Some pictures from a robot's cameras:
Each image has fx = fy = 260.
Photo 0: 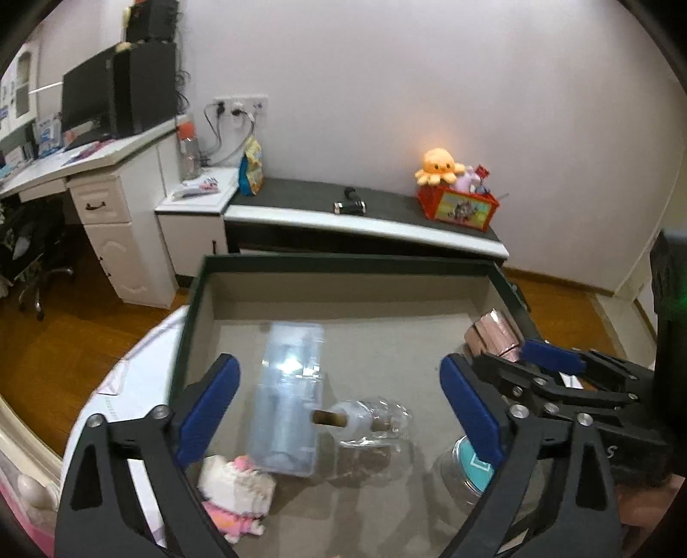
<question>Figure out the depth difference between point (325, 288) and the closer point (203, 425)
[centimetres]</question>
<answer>15.9</answer>
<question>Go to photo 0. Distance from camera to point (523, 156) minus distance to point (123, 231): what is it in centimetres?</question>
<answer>28.6</answer>
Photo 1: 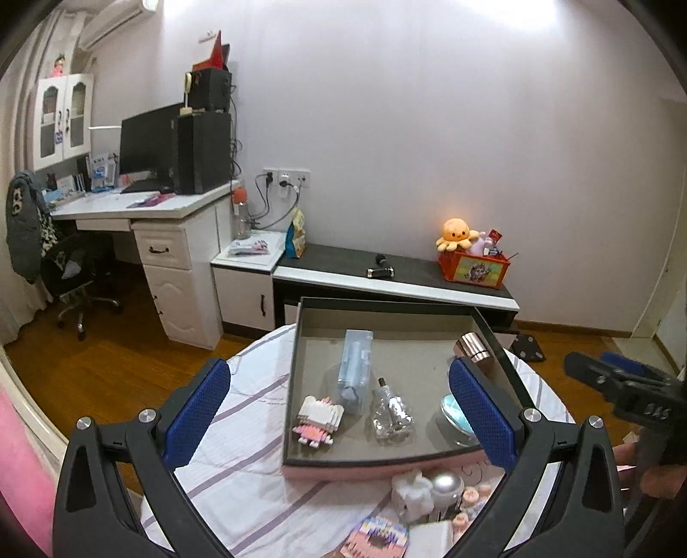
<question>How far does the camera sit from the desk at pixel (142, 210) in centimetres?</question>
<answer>82.0</answer>
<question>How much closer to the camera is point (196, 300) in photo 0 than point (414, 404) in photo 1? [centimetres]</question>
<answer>11.9</answer>
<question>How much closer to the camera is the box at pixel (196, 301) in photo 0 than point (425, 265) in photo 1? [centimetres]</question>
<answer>115.3</answer>
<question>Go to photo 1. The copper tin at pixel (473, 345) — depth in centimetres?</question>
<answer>32.9</answer>
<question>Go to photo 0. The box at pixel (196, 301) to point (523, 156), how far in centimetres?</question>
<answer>149.1</answer>
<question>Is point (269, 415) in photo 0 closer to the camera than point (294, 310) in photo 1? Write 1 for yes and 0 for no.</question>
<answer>1</answer>
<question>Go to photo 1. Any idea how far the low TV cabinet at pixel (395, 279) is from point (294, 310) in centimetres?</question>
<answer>48.2</answer>
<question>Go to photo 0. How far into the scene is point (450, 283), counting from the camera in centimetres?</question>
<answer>25.0</answer>
